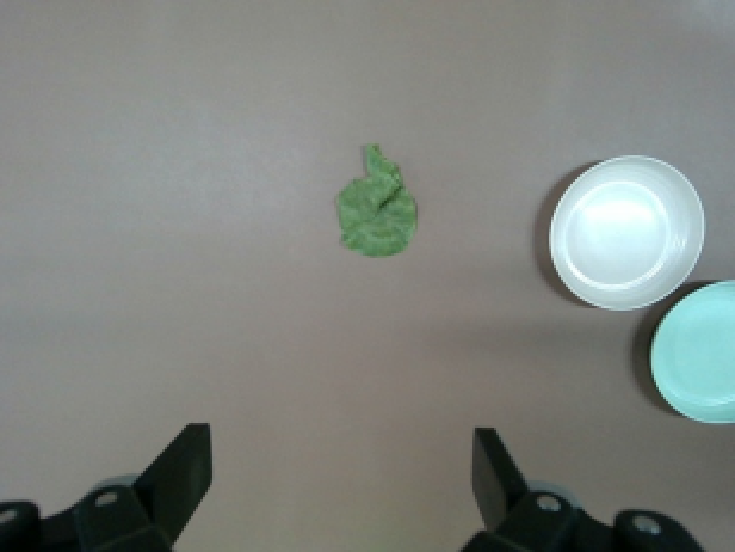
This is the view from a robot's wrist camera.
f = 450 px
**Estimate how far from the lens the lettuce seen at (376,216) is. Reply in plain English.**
The camera sees the lettuce seen at (376,216) at a depth of 23.2 inches.

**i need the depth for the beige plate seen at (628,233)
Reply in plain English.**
The camera depth at the beige plate seen at (628,233) is 22.9 inches.

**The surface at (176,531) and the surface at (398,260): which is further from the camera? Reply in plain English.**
Of the two, the surface at (176,531) and the surface at (398,260), the farther is the surface at (398,260).

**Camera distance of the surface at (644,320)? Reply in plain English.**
The z-distance from the camera to the surface at (644,320) is 23.9 inches.

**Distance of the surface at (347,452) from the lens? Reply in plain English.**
The distance from the camera to the surface at (347,452) is 25.4 inches.

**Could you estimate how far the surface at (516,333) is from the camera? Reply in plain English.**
As far as I can tell, the surface at (516,333) is 24.2 inches from the camera.

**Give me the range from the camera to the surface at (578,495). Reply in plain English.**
The distance from the camera to the surface at (578,495) is 25.4 inches.

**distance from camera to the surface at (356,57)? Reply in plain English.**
Along the camera's viewing axis, the surface at (356,57) is 22.3 inches out.

